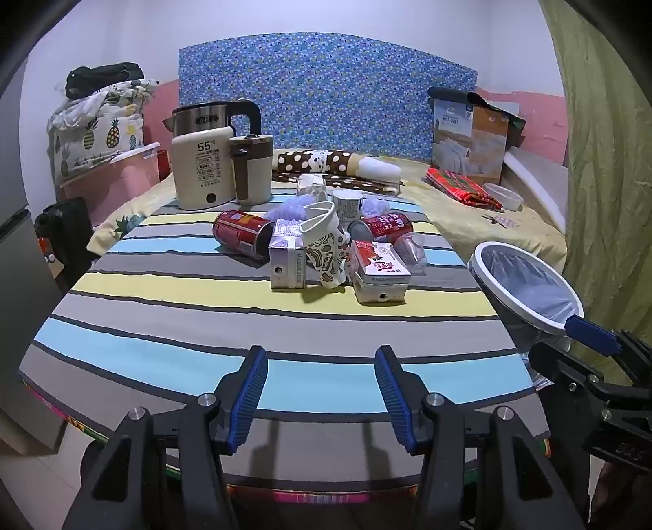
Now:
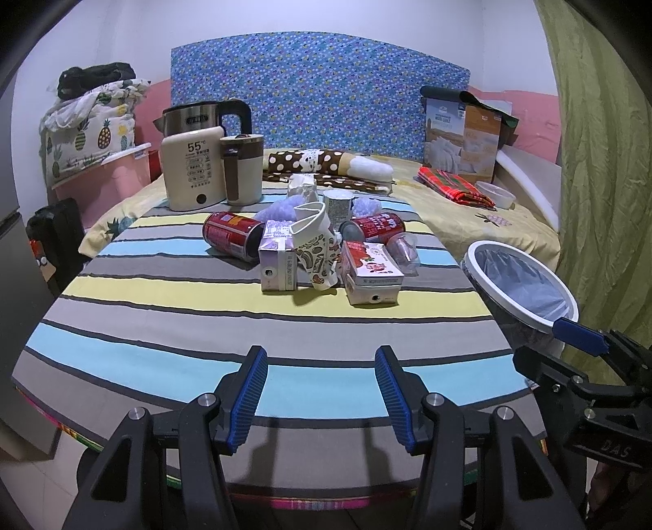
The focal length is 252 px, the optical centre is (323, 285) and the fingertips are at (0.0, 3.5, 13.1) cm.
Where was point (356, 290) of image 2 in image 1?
[364, 289]
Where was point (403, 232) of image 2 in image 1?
[410, 233]
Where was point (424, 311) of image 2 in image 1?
[431, 310]
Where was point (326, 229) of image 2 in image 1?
[335, 229]
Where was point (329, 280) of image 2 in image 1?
[337, 278]
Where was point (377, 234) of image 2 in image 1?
[385, 233]
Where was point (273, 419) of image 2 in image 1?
[275, 413]
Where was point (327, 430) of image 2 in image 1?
[329, 424]
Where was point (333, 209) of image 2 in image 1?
[342, 208]
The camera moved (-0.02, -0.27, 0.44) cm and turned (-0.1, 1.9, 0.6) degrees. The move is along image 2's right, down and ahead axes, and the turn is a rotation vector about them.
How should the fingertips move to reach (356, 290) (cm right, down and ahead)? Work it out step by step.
Match in image 1: (364, 289)
Lens distortion: small
Corrected for the turn = (364, 289) rotated by (0.1, -1.9, -0.6) degrees = (356, 288)
Parallax in y = 288 - 290 = -2 px, too small to triangulate
Estimated depth ≈ 24.2 cm
Right of the camera = (x - centre x) × depth / focal length = (356 - 323) × 24.2 / 252 = 3.2 cm
Down from the camera = (y - centre y) × depth / focal length = (290 - 285) × 24.2 / 252 = 0.5 cm
Offset = (right, down, depth) - fingertips = (3.2, 0.5, 24.2) - (0.0, 3.5, 13.1) = (3.2, -3.0, 11.1) cm
Would closing now pinch that exact spot? no
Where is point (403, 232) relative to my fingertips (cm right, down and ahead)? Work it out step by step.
Match in image 1: (410, 233)
Lens distortion: small
Corrected for the turn = (410, 233) rotated by (0.1, -1.9, -0.6) degrees = (400, 232)
Parallax in x = 400 - 403 = -3 px, too small to triangulate
Estimated depth ≈ 30.4 cm
Right of the camera ≈ 10.1 cm
Down from the camera ≈ -6.7 cm
Offset = (right, down, depth) - fingertips = (10.1, -6.7, 30.4) - (0.0, 3.5, 13.1) = (10.1, -10.2, 17.3) cm
Would closing now pinch that exact spot? no
